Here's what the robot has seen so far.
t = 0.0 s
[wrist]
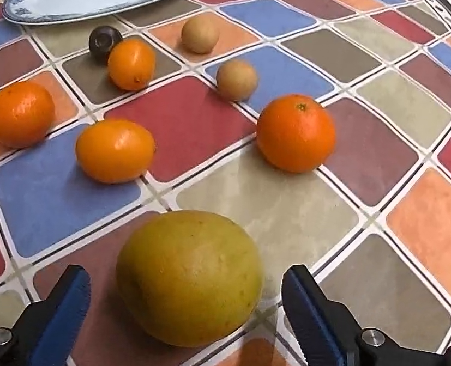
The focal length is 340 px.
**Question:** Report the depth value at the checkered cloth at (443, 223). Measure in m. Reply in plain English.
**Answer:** Close to 0.160 m.

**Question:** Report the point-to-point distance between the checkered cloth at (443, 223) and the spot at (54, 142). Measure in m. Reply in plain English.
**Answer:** Estimated: 0.225 m.

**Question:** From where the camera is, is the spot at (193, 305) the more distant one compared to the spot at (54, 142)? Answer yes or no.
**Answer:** No.

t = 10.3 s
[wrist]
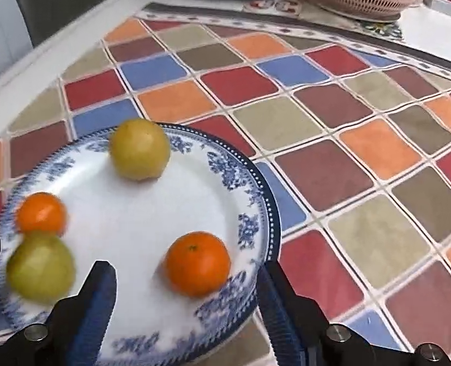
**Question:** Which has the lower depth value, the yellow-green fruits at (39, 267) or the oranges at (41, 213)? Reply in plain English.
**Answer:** The yellow-green fruits.

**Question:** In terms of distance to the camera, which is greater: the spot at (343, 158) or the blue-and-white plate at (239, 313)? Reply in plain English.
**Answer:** The spot at (343, 158), it's more distant.

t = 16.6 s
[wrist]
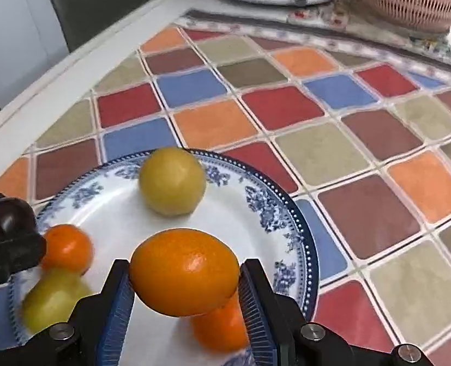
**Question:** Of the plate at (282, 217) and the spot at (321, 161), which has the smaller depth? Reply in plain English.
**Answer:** Should be the plate at (282, 217).

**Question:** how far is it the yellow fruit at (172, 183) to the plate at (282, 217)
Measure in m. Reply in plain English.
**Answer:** Roughly 0.080 m.

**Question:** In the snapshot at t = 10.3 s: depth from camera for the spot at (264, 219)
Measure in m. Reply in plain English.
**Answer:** 0.231 m.

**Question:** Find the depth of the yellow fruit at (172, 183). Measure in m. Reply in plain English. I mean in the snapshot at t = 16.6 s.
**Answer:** 0.223 m, roughly.

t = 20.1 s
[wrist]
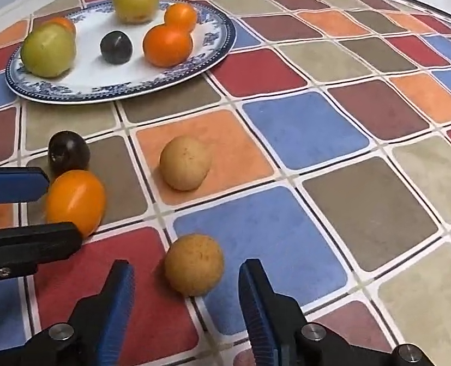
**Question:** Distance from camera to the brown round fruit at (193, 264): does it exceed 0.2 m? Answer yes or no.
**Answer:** No.

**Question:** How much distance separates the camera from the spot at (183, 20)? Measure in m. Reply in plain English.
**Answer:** 0.279 m from the camera.

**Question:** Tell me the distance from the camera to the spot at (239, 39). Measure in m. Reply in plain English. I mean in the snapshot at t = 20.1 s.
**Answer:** Its depth is about 0.298 m.

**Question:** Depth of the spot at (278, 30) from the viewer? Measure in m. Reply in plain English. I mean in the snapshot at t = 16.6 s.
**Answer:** I'd say 0.462 m.

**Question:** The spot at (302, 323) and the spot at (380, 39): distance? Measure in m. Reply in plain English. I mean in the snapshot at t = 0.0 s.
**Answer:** That's roughly 0.286 m.

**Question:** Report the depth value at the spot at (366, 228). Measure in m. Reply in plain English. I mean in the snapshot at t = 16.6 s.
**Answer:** Estimated at 0.236 m.

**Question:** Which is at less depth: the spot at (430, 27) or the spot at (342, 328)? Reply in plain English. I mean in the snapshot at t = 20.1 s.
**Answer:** Should be the spot at (342, 328).

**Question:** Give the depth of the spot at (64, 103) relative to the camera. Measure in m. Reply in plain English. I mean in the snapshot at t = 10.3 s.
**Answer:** Roughly 0.344 m.

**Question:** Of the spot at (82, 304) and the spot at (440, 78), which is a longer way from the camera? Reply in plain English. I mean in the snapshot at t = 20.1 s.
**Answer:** The spot at (440, 78) lies farther out.

